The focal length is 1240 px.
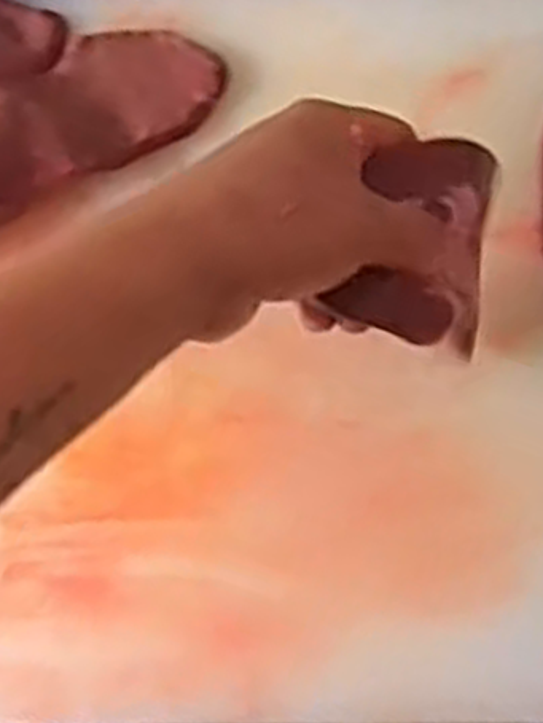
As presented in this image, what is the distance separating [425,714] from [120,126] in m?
0.324

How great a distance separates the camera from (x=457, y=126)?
25.11 inches

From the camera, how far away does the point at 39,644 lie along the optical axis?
1.819ft

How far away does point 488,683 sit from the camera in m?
0.541

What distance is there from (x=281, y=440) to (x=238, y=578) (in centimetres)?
6.7

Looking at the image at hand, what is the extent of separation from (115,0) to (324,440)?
0.935ft

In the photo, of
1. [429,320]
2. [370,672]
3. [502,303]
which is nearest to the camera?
[429,320]

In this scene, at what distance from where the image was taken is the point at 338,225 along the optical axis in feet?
1.415

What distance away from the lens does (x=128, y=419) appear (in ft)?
1.948

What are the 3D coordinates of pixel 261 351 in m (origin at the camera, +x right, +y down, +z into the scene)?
(-0.004, -0.005, 0.599)

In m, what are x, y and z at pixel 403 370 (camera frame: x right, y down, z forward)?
(0.063, 0.004, 0.589)

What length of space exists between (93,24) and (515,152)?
24.1 centimetres

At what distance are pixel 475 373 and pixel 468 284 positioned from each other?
9.9cm

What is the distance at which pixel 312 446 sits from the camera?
57.9cm

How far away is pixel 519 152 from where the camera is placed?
62.1cm

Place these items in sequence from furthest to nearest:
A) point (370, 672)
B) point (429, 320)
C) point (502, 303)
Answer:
point (502, 303) > point (370, 672) > point (429, 320)

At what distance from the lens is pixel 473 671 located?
1.781 feet

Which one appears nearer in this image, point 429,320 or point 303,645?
point 429,320

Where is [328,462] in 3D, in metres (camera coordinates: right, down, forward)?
(0.027, 0.047, 0.575)

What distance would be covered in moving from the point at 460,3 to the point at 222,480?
0.993 feet

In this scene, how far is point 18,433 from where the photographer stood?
397mm

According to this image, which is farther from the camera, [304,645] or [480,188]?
[304,645]

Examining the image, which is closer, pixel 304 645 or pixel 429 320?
pixel 429 320
